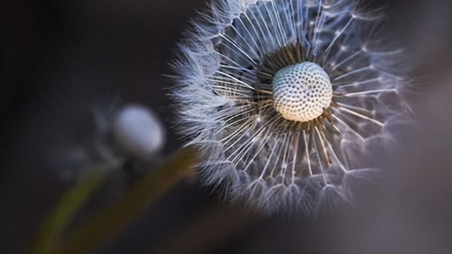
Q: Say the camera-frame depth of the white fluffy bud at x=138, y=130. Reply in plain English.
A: The distance between the lens and the white fluffy bud at x=138, y=130 is 21.9 cm.
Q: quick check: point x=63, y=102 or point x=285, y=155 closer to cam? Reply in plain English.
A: Comparing how far point x=63, y=102 and point x=285, y=155 are from the camera, the nearer is point x=285, y=155.
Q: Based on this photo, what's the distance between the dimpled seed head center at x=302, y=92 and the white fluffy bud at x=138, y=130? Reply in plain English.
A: As the crow flies, the dimpled seed head center at x=302, y=92 to the white fluffy bud at x=138, y=130 is 5.7 cm.
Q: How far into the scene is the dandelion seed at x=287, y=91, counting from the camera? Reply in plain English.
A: The dandelion seed at x=287, y=91 lies at roughly 17.5 cm from the camera.
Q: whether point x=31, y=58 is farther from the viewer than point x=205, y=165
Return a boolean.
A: True
